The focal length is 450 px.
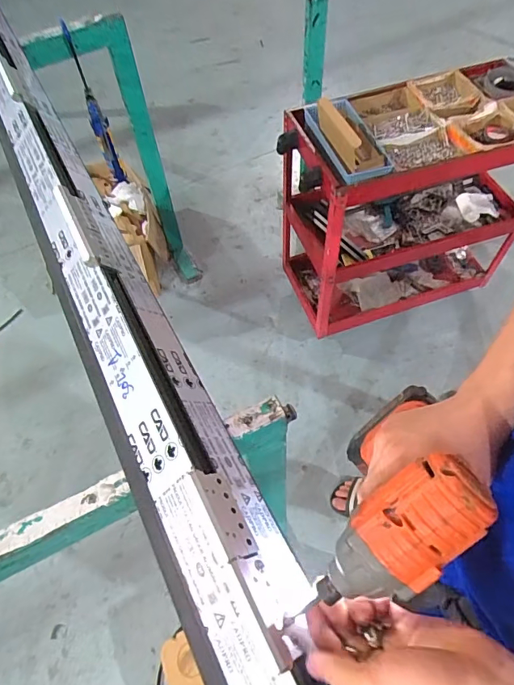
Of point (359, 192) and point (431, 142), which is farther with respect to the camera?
point (431, 142)

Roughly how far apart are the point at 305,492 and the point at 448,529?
1.102 meters

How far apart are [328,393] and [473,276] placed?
0.695 meters

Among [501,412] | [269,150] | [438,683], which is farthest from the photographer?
[269,150]

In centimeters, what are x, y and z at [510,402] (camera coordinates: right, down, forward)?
(20.0, 4.7, 35.3)

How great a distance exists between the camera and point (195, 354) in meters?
1.609

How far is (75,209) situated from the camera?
24.17 inches

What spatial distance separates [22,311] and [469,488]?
6.058ft

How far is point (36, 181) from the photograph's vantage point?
70.5cm

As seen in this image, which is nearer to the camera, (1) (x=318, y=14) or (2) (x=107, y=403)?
(2) (x=107, y=403)

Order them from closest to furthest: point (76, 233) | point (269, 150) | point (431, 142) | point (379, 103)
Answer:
point (76, 233)
point (431, 142)
point (379, 103)
point (269, 150)

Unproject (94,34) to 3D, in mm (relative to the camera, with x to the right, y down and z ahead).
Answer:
(-442, -836, 1215)

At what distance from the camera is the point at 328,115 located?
3.527 ft

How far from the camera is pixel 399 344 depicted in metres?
1.583

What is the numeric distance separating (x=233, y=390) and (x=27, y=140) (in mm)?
976

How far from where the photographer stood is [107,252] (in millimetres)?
602

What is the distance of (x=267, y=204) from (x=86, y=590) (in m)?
1.638

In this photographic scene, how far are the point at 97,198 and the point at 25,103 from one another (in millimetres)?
260

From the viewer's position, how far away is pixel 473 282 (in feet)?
5.218

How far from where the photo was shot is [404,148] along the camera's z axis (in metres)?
1.155

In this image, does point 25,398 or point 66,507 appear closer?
point 66,507

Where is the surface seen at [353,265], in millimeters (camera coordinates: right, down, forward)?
(278, -222, 1288)

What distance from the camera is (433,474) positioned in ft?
0.971
